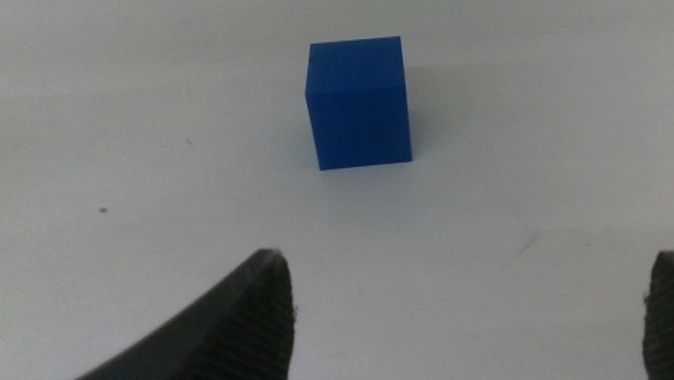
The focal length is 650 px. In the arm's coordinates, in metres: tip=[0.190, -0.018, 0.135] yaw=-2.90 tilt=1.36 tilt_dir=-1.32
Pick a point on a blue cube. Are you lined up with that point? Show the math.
Blue cube: at (354, 89)
Where the gripper would land if it went straight down: below the picture
Error right in the picture ≈ -0.050 m
Error up in the picture ≈ 0.201 m
Picture right, in the arm's axes = (cos(yaw), sin(yaw)) = (cos(-2.90), sin(-2.90)) = (-0.971, -0.239)
Picture up, in the arm's axes = (-sin(yaw), cos(yaw)) = (0.239, -0.971)
Move = error right × picture right + error up × picture up = -0.050 × (-0.971, -0.239) + 0.201 × (0.239, -0.971) = (0.097, -0.183) m
Goal = tip + move = (0.190, -0.018) + (0.097, -0.183) = (0.287, -0.201) m
Distance to move = √(0.097² + (-0.183)²) = 0.207 m
Lined up (within 0.02 m)? 0.207 ≥ 0.02, so no
